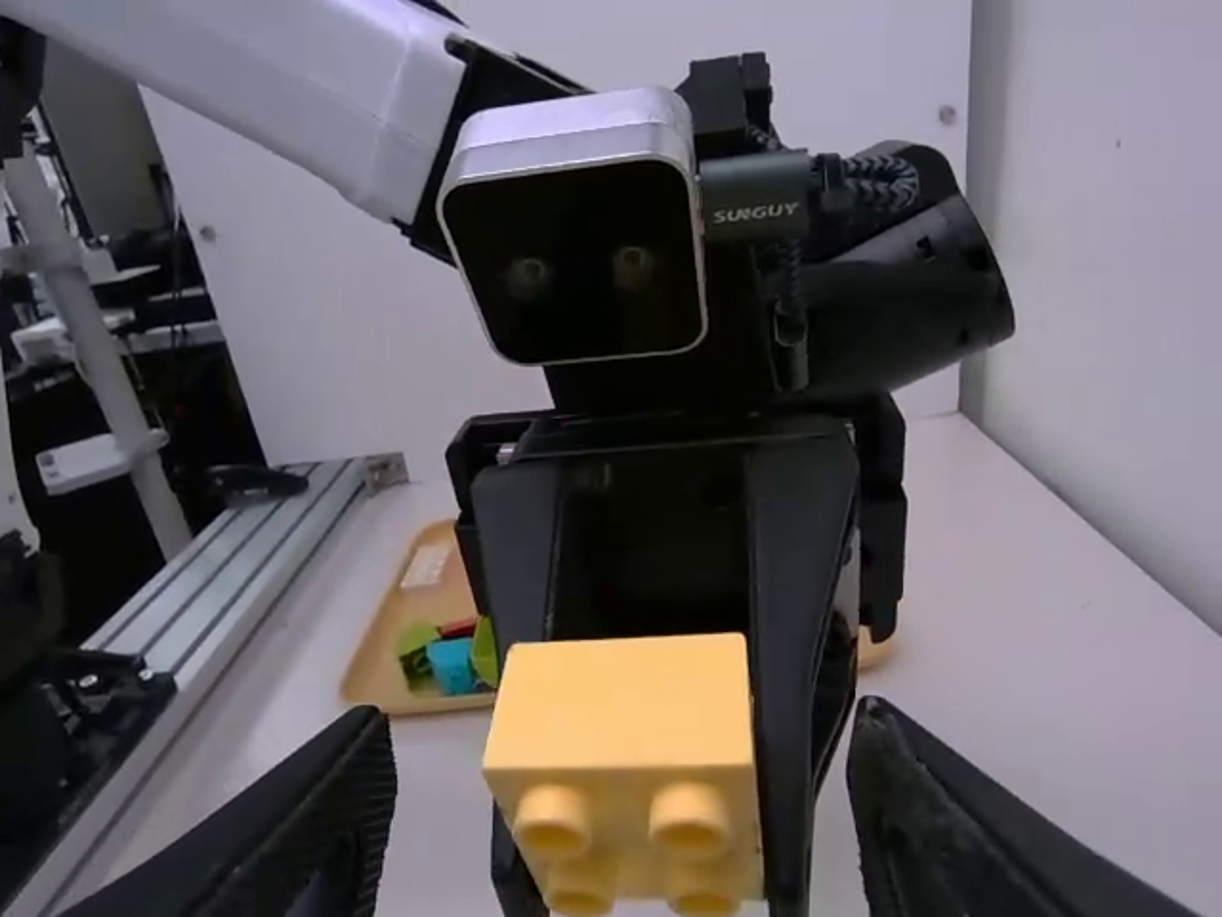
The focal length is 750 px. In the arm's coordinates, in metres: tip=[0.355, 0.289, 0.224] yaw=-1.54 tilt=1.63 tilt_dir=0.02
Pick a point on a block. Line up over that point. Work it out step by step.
Block: pixel (621, 707)
Going straight down, the gripper lands at: (618, 741)
Offset right in the picture ≈ 0.001 m
Offset up in the picture ≈ -0.001 m
Picture right, in the arm's axes = (cos(yaw), sin(yaw)) = (cos(-1.54), sin(-1.54)) = (0.031, -1.000)
Picture up, in the arm's axes = (-sin(yaw), cos(yaw)) = (1.000, 0.031)
Move = offset right × picture right + offset up × picture up = 0.001 × (0.031, -1.000) + (-0.001) × (1.000, 0.031) = (-0.001, -0.001) m
Goal = tip + move = (0.355, 0.289) + (-0.001, -0.001) = (0.354, 0.288) m
Distance to move = √((-0.001)² + (-0.001)²) = 0.001 m
Lined up before the move (within 0.02 m)? 0.001 < 0.02, so yes
